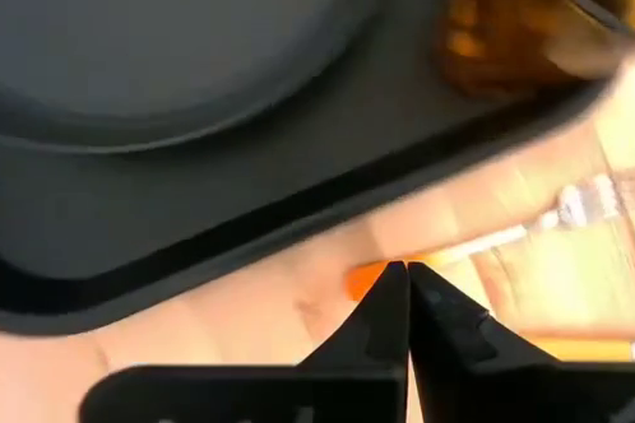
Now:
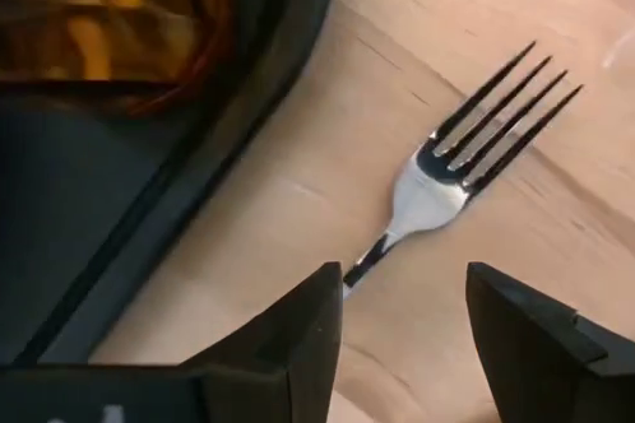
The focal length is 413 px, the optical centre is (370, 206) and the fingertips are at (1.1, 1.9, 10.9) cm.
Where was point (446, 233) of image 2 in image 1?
[572, 232]
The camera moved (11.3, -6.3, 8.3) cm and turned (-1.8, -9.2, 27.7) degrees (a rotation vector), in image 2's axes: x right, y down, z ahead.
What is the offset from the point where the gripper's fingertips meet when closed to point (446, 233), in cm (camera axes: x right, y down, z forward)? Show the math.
Match in image 1: (572, 232)
Lens distortion: small
Corrected for the turn = (572, 232) rotated by (1.8, 9.2, -27.7) degrees = (644, 98)
Parallax in x = 644 - 446 = 198 px
Pixels from centre = 644 - 370 = 274 px
Depth = (focal length × move right - pixels from centre × move ahead) / parallax = (413 × 11.3 - 274 × 8.3) / 198 = (4666.9 - 2274.2) / 198 = 2392.7 / 198 = 12.1 cm
Right of the camera = (x - centre x) × depth / focal length = (446 - 370) × 12.1 / 413 = 2.2 cm
Down from the camera = (y - centre y) × depth / focal length = (233 - 206) × 12.1 / 413 = 0.8 cm
From the fingertips = (right, down, depth) - fingertips = (2.2, 0.8, 12.1) - (1.1, 1.9, 10.9) = (1.1, -1.1, 1.2) cm
Would the fingertips close on that exact spot? maybe
